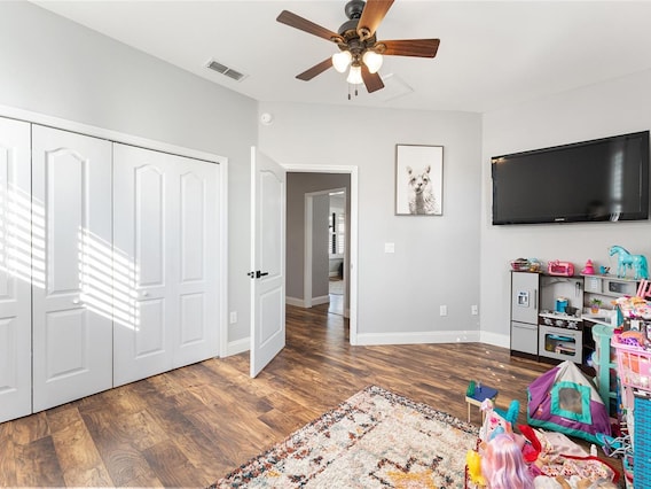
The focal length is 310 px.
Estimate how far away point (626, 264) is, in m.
2.646
